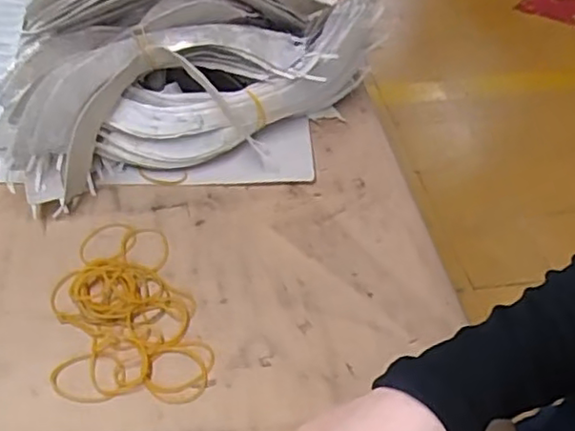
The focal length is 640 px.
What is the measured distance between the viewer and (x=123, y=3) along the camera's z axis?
512 mm

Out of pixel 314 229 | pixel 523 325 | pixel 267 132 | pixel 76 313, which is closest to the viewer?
pixel 523 325

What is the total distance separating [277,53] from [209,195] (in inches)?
5.47

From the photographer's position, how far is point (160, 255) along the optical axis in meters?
0.473

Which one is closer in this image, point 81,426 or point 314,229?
point 81,426

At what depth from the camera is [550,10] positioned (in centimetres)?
227.9

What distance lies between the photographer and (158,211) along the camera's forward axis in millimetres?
506

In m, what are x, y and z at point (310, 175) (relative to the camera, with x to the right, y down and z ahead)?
(0.019, -0.033, 0.537)

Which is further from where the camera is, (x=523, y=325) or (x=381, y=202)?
(x=381, y=202)

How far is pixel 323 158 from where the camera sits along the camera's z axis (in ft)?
1.842

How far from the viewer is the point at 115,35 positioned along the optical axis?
52.7 centimetres

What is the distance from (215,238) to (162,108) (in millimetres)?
127

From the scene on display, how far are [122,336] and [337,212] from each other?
7.72 inches

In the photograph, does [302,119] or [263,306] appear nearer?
[263,306]

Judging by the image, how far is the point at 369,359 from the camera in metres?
0.423

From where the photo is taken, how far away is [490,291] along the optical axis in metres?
1.410

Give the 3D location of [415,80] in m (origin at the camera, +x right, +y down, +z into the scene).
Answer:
(0.376, -0.399, 1.923)

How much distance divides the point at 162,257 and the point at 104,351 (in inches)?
3.38

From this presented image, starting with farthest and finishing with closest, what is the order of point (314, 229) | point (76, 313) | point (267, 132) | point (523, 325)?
point (267, 132)
point (314, 229)
point (76, 313)
point (523, 325)

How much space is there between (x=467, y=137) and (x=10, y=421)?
1.646 metres

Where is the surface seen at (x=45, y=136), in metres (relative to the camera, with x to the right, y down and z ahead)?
(-0.185, -0.060, 0.475)

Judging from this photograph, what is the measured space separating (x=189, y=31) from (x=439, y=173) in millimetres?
1270

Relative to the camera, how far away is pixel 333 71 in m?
0.564
